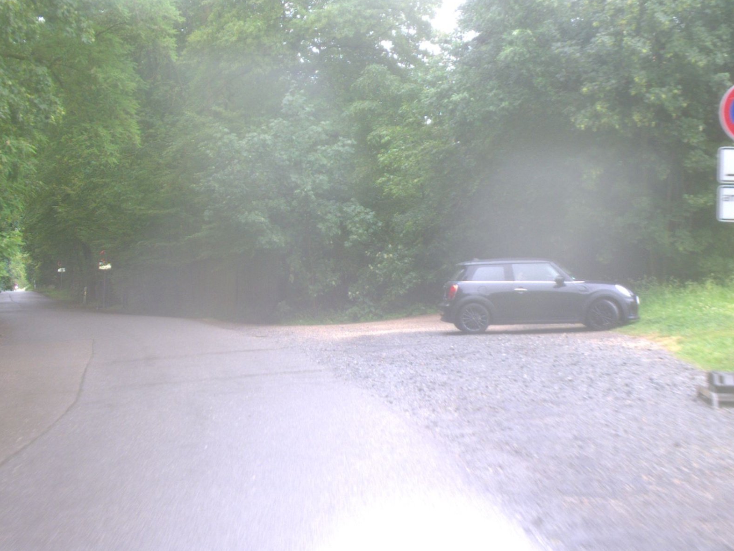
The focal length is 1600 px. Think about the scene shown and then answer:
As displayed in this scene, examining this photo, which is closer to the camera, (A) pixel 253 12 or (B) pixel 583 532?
(B) pixel 583 532

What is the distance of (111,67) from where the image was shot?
36.1 metres

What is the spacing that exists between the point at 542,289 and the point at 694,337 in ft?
17.1

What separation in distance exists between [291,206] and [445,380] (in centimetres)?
2244

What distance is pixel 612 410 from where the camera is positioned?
15103 millimetres

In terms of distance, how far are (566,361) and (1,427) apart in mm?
8558

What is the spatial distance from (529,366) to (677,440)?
8.16 metres

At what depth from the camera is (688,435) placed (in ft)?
42.4

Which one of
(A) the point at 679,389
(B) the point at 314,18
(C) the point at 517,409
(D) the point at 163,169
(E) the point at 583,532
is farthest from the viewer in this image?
(D) the point at 163,169

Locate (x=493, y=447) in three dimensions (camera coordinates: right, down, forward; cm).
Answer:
(101, 136, 1278)

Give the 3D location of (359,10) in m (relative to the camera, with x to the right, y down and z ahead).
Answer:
(-0.22, -7.61, 46.30)

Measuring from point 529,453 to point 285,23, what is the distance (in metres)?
35.8

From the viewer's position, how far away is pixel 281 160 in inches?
1670

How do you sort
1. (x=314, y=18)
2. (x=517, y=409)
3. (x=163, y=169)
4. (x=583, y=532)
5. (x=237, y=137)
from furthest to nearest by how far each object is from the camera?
(x=163, y=169), (x=314, y=18), (x=237, y=137), (x=517, y=409), (x=583, y=532)

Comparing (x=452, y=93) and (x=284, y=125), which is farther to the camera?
(x=284, y=125)

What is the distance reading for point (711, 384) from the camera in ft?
57.2

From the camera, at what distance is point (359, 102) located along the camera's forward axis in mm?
46494

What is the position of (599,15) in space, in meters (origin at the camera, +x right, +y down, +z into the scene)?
(5.24, -5.82, 36.10)

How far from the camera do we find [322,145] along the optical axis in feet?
138

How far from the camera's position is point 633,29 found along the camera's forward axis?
34417 mm

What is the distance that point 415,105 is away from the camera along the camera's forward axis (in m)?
43.6

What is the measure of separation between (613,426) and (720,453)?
1964 mm

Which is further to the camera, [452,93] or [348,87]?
[348,87]
